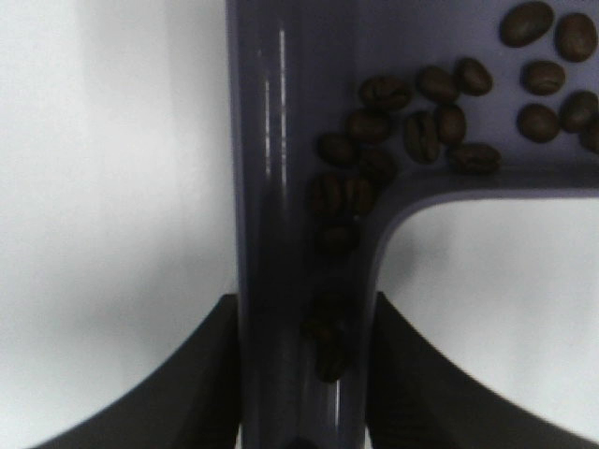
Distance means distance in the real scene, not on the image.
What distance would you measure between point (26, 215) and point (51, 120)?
0.082 feet

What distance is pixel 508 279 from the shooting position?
0.136 m

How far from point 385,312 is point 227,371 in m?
0.036

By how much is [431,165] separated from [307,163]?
3.4 centimetres

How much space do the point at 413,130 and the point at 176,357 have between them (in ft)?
0.265

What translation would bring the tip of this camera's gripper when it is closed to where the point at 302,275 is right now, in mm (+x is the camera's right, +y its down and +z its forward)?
(2, -11, 13)

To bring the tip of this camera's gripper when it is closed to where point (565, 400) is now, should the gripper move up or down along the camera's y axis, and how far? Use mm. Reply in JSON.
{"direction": "down", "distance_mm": 31}

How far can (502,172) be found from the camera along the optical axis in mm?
127

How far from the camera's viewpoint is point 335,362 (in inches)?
5.17

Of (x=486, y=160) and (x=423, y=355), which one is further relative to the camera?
(x=486, y=160)

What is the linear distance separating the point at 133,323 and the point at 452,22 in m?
0.115

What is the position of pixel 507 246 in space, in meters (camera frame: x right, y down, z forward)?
(0.060, 0.012, 0.133)

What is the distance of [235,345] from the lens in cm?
10.2

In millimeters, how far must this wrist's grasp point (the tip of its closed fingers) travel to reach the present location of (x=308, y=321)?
14

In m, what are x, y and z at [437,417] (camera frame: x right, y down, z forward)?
(0.020, 0.030, 0.066)

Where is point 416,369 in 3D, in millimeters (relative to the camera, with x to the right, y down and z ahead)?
(21, 29, 81)

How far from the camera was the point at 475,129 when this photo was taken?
12.7 cm

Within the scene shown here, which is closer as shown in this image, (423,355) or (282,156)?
(423,355)

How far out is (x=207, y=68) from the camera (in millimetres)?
110

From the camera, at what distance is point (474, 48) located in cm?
12.1

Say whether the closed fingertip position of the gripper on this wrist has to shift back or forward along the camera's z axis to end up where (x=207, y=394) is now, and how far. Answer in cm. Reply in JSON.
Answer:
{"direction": "back", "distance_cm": 4.5}

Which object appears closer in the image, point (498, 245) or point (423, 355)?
point (423, 355)

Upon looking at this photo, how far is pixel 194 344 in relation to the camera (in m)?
0.090

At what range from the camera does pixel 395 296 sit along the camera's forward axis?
13.3 cm

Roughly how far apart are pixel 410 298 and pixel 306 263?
0.032 metres
